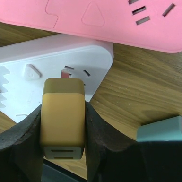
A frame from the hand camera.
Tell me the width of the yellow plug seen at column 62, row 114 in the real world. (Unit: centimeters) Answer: The yellow plug seen at column 62, row 114: about 2.6cm.
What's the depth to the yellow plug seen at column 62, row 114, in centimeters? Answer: That's 10.9cm.
